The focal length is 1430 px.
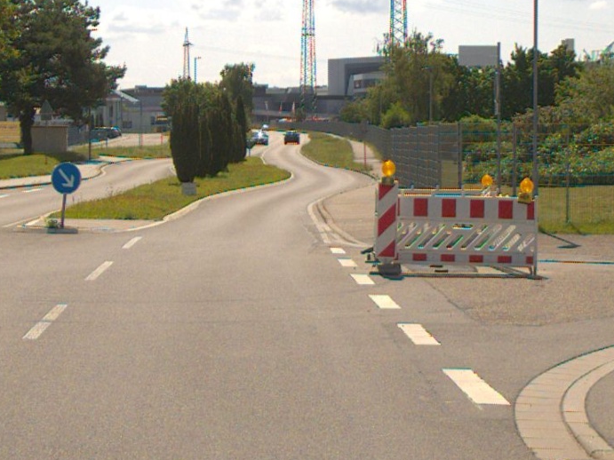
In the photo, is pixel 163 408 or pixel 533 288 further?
pixel 533 288

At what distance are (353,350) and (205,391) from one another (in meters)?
2.31

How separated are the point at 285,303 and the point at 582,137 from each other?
2679 cm

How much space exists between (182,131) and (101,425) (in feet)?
153

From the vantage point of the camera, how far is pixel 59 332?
42.0 ft

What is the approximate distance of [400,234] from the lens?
81.8 ft

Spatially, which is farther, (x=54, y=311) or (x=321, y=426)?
(x=54, y=311)

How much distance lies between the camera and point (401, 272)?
66.4ft

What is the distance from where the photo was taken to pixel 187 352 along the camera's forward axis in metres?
11.7

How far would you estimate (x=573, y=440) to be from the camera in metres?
8.29

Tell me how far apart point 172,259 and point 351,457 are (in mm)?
14144

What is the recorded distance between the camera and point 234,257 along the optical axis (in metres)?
22.2

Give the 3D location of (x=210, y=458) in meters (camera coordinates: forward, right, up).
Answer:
(7.56, -0.51, -1.14)

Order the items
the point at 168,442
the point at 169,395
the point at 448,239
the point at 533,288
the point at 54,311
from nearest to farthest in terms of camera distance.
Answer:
1. the point at 168,442
2. the point at 169,395
3. the point at 54,311
4. the point at 533,288
5. the point at 448,239

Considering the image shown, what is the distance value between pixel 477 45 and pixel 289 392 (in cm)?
2140

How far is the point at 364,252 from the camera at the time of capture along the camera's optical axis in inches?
931

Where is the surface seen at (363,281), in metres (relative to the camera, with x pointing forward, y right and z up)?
(18.75, 0.74, -0.63)

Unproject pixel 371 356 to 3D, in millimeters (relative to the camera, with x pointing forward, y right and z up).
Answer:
(11622, 515, -967)

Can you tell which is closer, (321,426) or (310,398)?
(321,426)

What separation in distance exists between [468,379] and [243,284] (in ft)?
23.8

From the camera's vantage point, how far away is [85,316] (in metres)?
14.0

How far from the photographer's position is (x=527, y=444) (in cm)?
811

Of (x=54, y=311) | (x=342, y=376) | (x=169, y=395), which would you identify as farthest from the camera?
(x=54, y=311)
